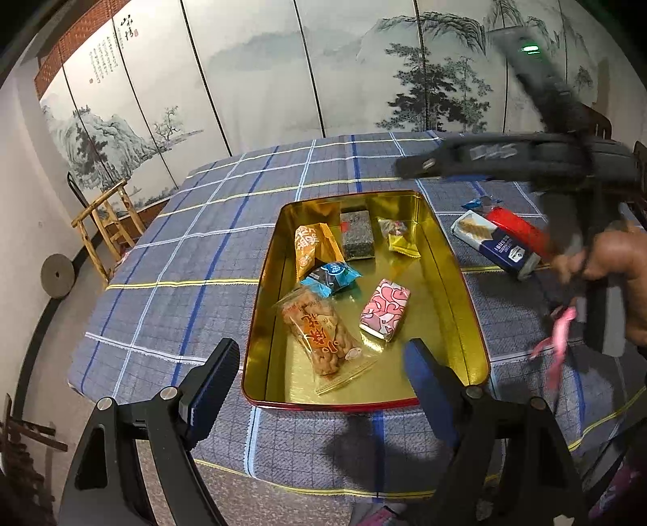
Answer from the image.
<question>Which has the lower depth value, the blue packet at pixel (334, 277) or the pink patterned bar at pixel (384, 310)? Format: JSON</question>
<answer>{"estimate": "pink patterned bar"}</answer>
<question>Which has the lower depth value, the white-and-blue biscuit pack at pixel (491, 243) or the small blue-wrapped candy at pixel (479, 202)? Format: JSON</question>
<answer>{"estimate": "white-and-blue biscuit pack"}</answer>
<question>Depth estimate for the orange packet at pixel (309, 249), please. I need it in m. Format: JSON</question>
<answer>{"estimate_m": 0.26}</answer>
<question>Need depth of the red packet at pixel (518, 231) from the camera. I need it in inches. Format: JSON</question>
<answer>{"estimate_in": 10}</answer>
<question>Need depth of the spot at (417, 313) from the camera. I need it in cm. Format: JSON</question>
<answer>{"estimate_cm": 23}</answer>
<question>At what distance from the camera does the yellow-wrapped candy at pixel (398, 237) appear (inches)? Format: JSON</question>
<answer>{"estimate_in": 10}</answer>
